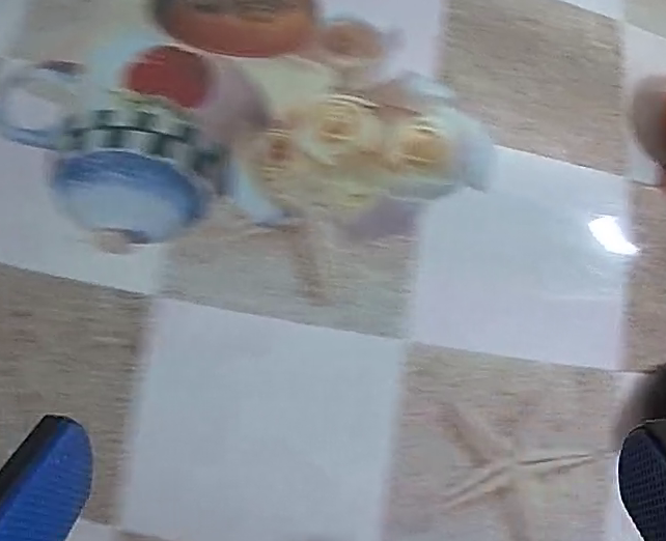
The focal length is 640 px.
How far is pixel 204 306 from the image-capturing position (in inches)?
6.46

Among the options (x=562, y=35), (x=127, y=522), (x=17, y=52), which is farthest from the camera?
(x=562, y=35)

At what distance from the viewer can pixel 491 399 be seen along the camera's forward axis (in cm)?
16.7

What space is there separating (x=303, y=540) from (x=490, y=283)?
0.086 meters

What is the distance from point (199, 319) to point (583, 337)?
0.108 metres

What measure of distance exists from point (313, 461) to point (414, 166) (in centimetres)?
8.6

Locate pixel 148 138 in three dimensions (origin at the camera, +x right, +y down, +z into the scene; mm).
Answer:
(-52, -37, 171)

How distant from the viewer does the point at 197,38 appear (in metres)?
0.180

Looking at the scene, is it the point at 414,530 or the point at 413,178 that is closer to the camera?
the point at 414,530

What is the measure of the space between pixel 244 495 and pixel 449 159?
10.9cm

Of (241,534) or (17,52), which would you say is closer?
(241,534)

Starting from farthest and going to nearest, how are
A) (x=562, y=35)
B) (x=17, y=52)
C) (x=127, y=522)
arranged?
(x=562, y=35) → (x=17, y=52) → (x=127, y=522)

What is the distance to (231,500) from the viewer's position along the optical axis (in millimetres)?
154

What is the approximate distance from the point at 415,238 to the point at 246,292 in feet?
0.159

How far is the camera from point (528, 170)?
0.602 ft

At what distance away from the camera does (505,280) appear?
0.175 m

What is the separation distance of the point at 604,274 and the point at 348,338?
0.080 metres

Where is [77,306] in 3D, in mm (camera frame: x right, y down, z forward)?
(-68, 10, 160)

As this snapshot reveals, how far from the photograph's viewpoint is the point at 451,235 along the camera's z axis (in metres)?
0.176

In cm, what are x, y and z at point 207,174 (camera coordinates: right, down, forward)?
(-3.4, -2.6, 17.1)

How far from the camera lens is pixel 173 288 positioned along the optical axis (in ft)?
0.538

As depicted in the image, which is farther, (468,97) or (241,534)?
(468,97)

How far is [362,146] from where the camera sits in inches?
7.02
